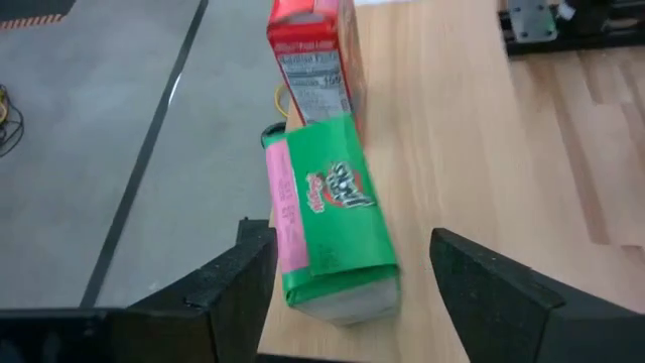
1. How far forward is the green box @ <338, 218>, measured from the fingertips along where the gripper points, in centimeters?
approximately 0.9 centimeters
